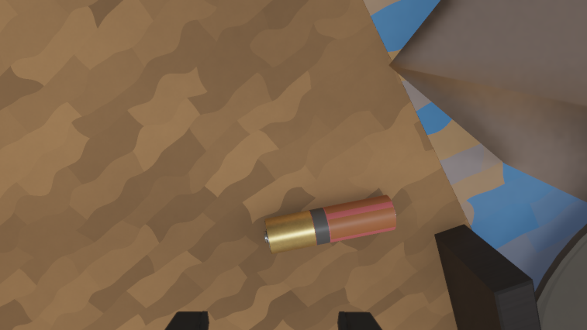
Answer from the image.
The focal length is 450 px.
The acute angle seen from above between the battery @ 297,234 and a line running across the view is 9 deg.
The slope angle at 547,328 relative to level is 0 deg.
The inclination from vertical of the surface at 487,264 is 0 deg.
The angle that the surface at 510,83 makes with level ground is 90 deg.
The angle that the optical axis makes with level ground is 72 deg.
